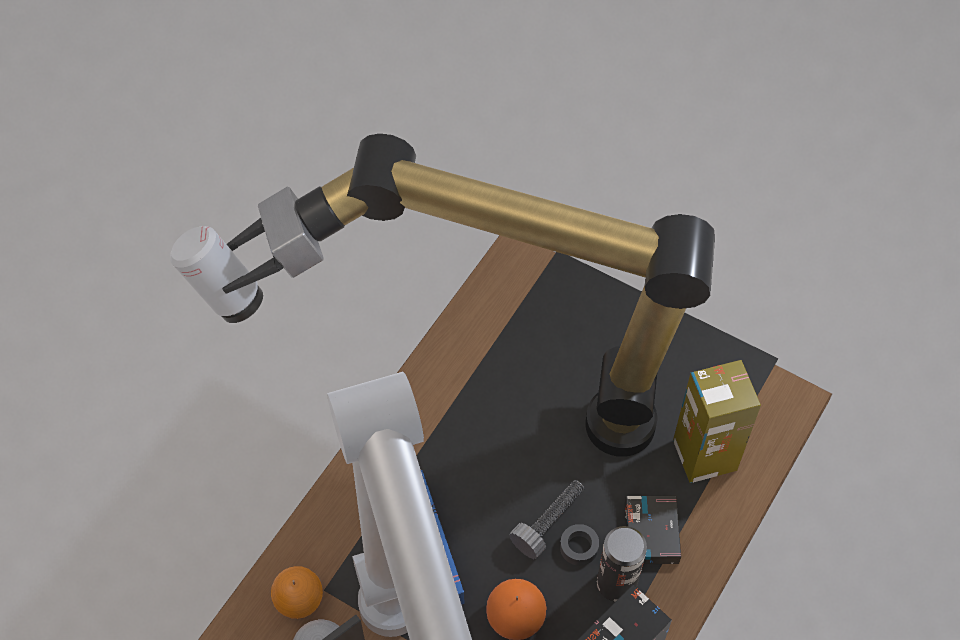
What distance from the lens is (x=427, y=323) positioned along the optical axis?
3.150 metres

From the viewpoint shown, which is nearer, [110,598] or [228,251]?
[228,251]

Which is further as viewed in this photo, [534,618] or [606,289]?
[606,289]

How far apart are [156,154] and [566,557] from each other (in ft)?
6.132

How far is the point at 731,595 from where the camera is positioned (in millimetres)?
2829

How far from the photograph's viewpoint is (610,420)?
1910mm

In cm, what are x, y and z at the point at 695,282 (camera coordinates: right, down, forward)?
(24.0, -4.2, 159.8)

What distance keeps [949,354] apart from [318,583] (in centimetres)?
178.3

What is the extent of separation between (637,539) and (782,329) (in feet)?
4.808

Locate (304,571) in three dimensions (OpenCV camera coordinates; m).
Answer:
(-0.225, 0.322, 1.840)

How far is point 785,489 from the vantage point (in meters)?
2.947

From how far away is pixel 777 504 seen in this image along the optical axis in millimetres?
2929

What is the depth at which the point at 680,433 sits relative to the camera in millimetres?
1948

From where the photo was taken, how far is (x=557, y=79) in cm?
350.8

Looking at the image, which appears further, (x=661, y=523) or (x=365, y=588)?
(x=661, y=523)

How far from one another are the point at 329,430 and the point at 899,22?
5.852ft

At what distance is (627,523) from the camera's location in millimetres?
1908
